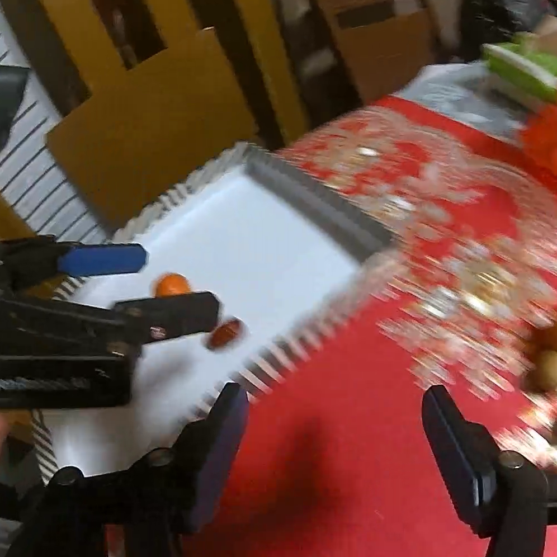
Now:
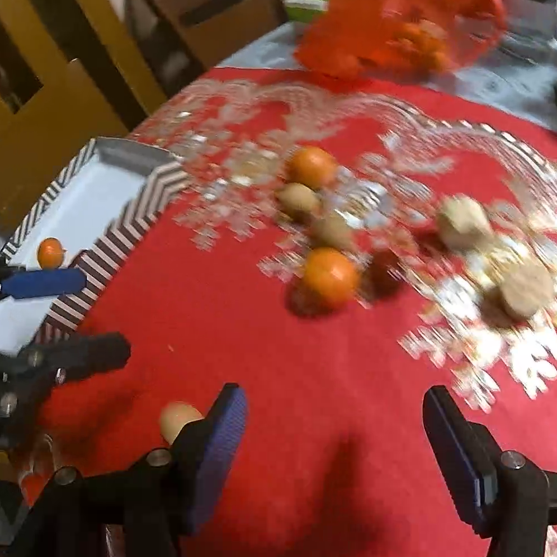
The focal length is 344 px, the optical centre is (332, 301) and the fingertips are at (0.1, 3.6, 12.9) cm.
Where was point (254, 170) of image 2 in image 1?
[488, 293]
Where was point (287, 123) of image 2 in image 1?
[519, 233]
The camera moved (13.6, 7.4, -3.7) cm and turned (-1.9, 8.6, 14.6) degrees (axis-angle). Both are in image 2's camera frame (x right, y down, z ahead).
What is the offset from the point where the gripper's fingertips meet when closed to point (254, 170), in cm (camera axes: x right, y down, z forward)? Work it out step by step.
Same point in image 1: (488, 293)
Lens distortion: too large to triangulate
Depth by eye ~ 27.1 cm
Right of the camera ~ -6.6 cm
Down from the camera ~ -11.0 cm
Offset = (right, down, depth) - fingertips = (-6.6, -11.0, 27.1) - (0.1, 3.6, 12.9) = (-6.7, -14.6, 14.2) cm
If I closed now, would that point be between the fingertips? no
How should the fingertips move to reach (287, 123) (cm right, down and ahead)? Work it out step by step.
Same point in image 1: (519, 233)
Lens distortion: too large to triangulate
Depth by eye ~ 29.5 cm
Right of the camera ~ -4.3 cm
Down from the camera ~ -16.9 cm
Offset = (right, down, depth) - fingertips = (-4.3, -16.9, 29.5) - (0.1, 3.6, 12.9) = (-4.4, -20.5, 16.6) cm
If I closed now, would that point be between the fingertips? no
